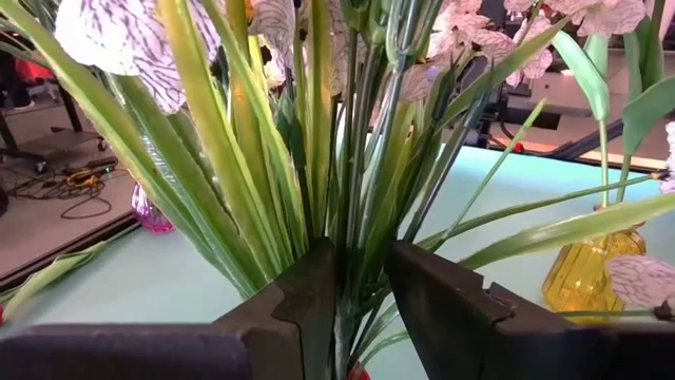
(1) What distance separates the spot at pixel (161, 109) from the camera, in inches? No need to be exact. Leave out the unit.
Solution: 3
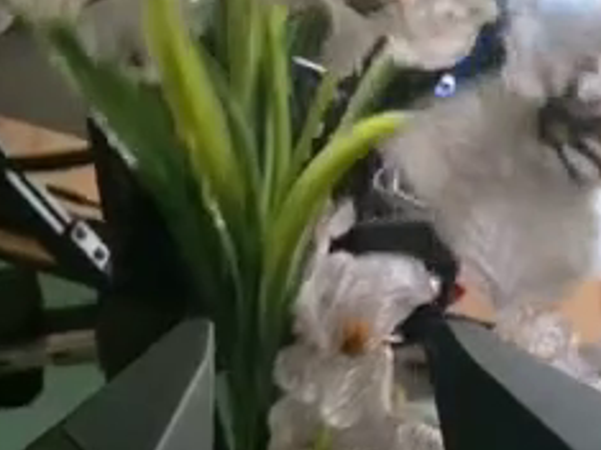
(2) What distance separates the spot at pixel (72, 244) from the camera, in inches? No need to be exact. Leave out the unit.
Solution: 22
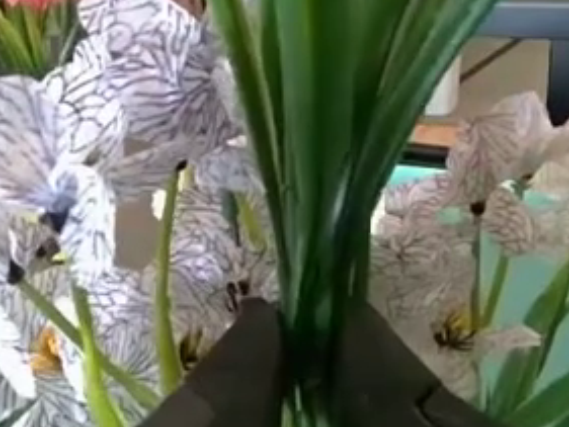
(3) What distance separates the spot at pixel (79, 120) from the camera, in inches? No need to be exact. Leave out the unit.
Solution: 4
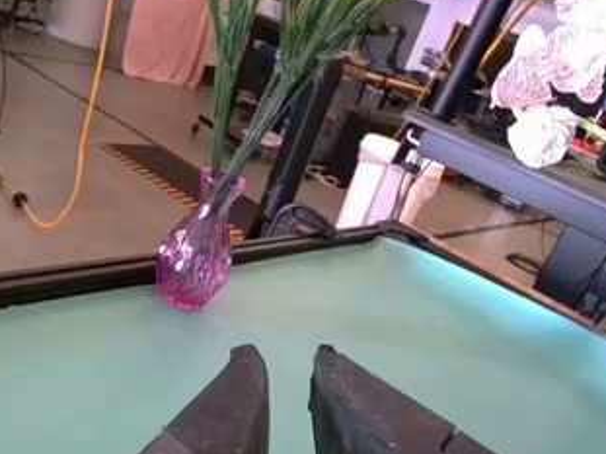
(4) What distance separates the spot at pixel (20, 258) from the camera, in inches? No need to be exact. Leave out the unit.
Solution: 83
